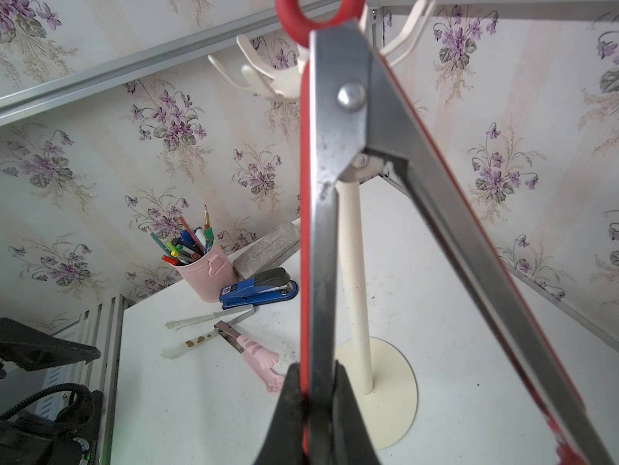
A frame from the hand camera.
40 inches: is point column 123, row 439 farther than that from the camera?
No.
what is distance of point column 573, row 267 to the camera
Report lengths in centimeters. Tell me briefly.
From the lens, point column 573, row 267 is about 40.4 centimeters away.
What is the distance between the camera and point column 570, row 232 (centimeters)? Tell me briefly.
Point column 570, row 232 appears at a camera distance of 39.1 centimeters.
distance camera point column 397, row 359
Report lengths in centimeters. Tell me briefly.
Point column 397, row 359 sits 40.4 centimeters from the camera.
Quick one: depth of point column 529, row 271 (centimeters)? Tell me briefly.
The estimated depth of point column 529, row 271 from the camera is 47.0 centimeters.
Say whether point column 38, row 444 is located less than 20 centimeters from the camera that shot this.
No.
